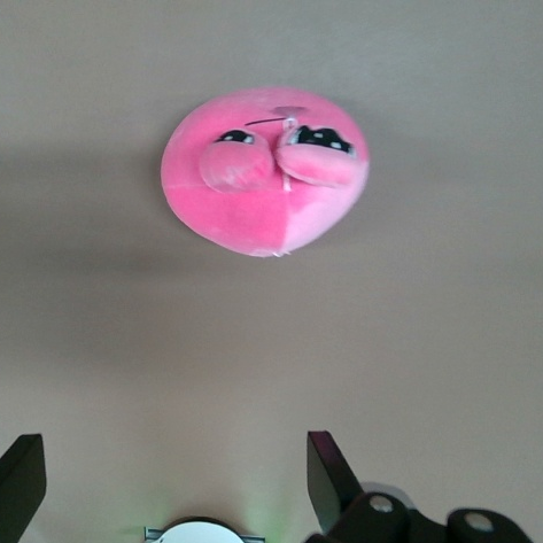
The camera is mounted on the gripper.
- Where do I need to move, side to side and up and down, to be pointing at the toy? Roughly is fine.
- right: 52 mm, then up: 115 mm
